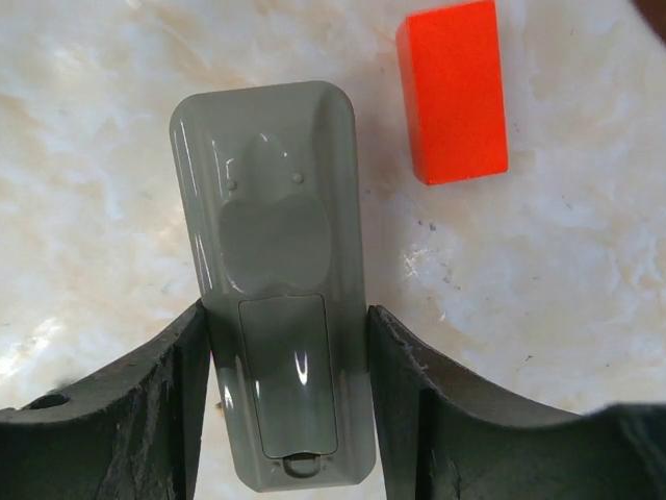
Input: Work out how far the spot at pixel (158, 358) is from the camera's viewpoint.
Output: 0.094m.
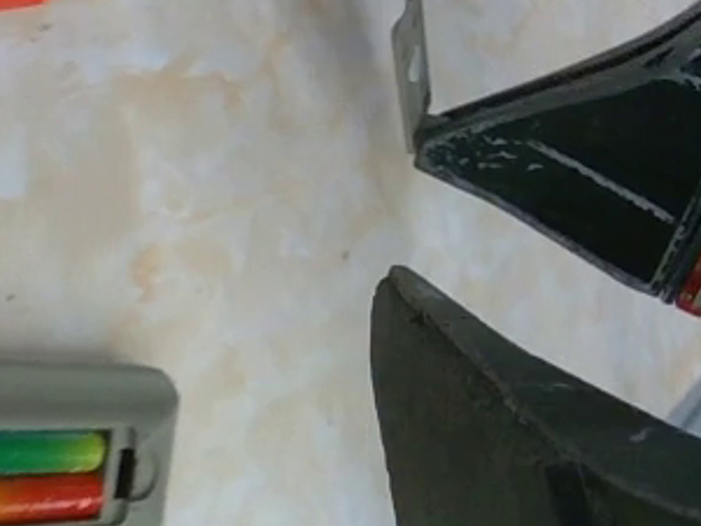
Input: Work out how far the spot at pixel (82, 192) is from the camera's viewpoint.
Output: 0.250m.
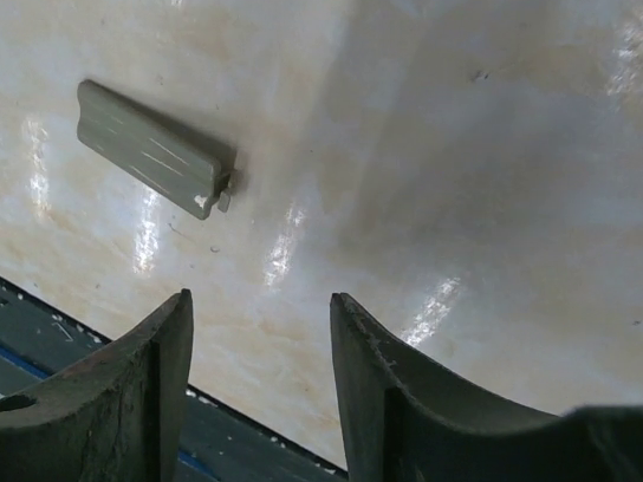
Input: Work out how far the spot at pixel (131, 292) is from the camera's viewpoint.
Output: 0.214m.
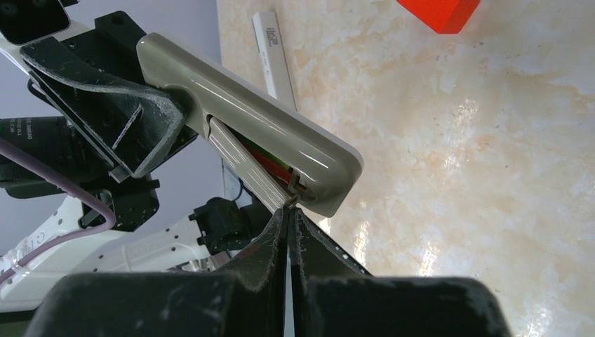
Input: Work out how far the spot at pixel (527, 170) is from the camera's viewpoint.
Output: 0.210m.
